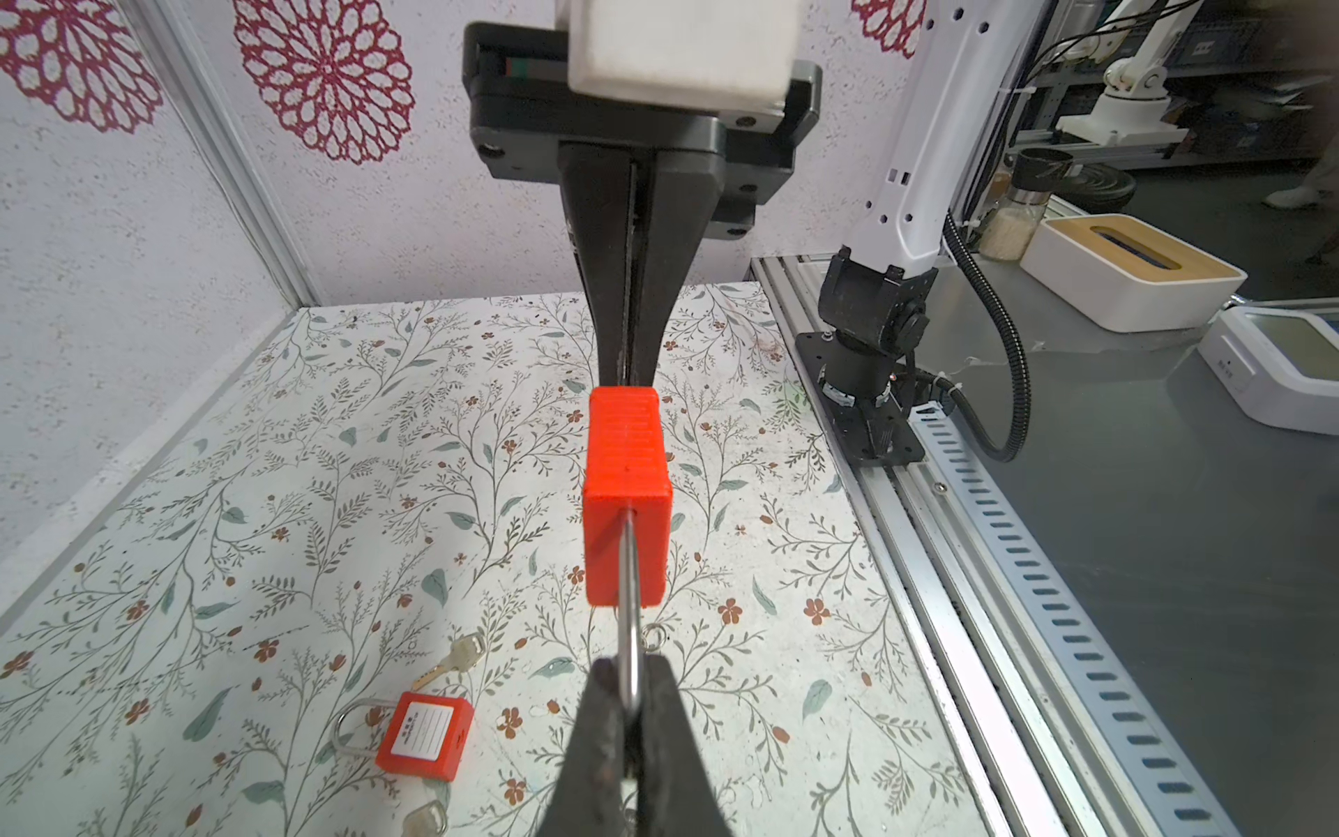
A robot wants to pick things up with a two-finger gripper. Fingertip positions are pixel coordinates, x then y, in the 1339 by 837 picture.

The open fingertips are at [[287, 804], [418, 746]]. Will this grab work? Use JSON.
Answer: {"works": false, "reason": "finger_hits_object"}

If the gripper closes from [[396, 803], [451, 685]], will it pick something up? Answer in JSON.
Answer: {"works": true}

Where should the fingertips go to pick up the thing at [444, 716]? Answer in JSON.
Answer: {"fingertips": [[379, 732], [479, 745]]}

